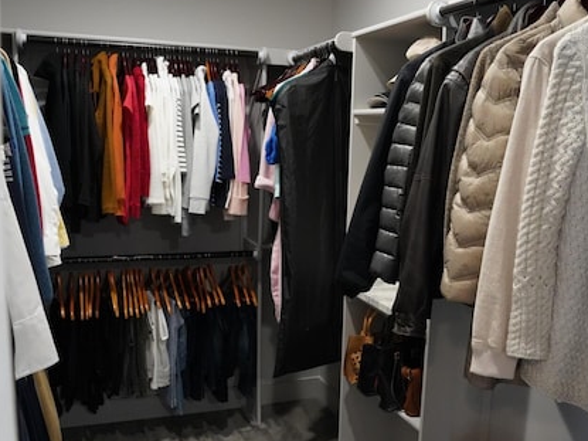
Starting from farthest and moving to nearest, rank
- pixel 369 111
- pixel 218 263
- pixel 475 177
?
pixel 218 263 → pixel 369 111 → pixel 475 177

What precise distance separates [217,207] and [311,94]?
3.58ft

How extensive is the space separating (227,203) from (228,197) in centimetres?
3

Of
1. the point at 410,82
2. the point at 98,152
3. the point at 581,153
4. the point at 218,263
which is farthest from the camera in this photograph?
the point at 218,263

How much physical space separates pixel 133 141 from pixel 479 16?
5.48ft

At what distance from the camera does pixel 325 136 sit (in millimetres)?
2502

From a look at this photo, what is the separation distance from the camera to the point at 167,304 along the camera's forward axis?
304 cm

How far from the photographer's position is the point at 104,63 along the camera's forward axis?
2.85 metres

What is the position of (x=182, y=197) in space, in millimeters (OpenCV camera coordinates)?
(-532, -108, 2958)

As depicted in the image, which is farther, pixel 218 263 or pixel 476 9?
pixel 218 263

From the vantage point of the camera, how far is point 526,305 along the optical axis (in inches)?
47.9

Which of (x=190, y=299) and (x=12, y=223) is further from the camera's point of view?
(x=190, y=299)

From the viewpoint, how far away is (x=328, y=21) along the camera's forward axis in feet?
11.8

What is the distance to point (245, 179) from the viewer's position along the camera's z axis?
2.90 metres

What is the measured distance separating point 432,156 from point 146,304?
6.32 feet

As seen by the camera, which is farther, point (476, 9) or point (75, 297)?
point (75, 297)

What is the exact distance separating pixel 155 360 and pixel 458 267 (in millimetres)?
1989

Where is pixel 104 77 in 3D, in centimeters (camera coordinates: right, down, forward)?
(-86, -65, 285)

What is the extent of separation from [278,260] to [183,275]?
86 cm

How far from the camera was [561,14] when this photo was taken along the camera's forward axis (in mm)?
1382

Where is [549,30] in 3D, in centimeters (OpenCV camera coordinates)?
(61, -46, 140)

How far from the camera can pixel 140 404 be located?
10.9 ft

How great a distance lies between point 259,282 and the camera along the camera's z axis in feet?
10.3
